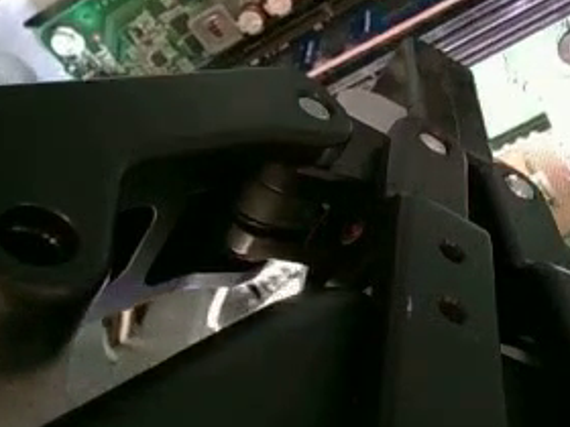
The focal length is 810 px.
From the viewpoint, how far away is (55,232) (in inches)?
3.00

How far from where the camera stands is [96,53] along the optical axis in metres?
0.22

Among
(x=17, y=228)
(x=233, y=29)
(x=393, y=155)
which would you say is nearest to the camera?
(x=17, y=228)

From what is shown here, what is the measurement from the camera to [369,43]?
17.4 centimetres

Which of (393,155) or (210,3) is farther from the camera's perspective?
(210,3)

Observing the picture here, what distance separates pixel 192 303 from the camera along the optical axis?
261mm

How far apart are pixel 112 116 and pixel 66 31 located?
0.14 m

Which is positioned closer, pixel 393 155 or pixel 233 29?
pixel 393 155

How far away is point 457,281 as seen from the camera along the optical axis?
86 millimetres

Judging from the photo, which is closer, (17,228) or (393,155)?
(17,228)

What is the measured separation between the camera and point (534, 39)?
21.0 centimetres

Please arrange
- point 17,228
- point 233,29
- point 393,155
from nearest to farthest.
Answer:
1. point 17,228
2. point 393,155
3. point 233,29

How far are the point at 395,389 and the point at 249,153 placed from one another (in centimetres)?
4.3

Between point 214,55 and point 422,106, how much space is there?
99 mm

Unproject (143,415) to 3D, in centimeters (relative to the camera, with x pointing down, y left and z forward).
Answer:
(1.6, 1.1, 6.8)

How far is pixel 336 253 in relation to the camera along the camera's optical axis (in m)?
0.11

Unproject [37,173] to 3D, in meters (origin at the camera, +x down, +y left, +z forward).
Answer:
(-0.004, 0.023, 0.079)

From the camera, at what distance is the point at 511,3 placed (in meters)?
0.20

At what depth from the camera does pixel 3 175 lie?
0.08 metres

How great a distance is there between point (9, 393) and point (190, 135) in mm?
36

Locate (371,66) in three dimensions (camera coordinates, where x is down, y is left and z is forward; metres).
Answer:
(-0.033, -0.020, 0.180)

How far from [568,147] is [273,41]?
0.09 metres
